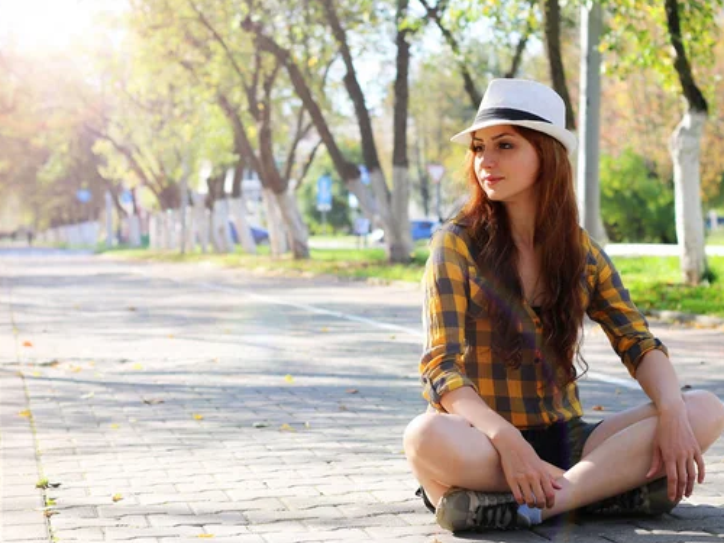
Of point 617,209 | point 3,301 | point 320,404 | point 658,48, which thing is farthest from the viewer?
point 617,209

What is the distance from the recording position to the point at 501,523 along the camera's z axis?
16.7 ft

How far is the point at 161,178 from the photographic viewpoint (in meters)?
60.7

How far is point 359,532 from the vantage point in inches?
209

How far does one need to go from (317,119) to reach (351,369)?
22333 mm

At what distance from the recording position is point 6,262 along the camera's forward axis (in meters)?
55.6

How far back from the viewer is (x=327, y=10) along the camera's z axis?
31.7 meters

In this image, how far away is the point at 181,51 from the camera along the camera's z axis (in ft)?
137

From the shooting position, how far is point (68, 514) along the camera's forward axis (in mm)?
5718

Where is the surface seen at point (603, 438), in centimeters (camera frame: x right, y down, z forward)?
(84, 58, 520)

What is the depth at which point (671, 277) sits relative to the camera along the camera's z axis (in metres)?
21.7

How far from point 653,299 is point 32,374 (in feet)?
30.2

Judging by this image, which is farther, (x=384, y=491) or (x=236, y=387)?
(x=236, y=387)

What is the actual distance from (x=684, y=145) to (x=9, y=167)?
210 ft

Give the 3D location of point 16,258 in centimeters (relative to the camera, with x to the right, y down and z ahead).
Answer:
(-1484, -56, 6448)

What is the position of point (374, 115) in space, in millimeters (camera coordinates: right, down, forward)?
(485, -6164, 59066)

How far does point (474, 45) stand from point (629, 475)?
2573cm

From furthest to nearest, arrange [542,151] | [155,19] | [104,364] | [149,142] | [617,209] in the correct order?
[149,142] → [617,209] → [155,19] → [104,364] → [542,151]

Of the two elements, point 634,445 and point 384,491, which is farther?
point 384,491

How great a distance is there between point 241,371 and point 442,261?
23.1 feet

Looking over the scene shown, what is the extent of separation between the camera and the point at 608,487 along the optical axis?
200 inches

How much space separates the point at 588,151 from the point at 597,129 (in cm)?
38

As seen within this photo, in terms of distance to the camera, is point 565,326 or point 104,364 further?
point 104,364
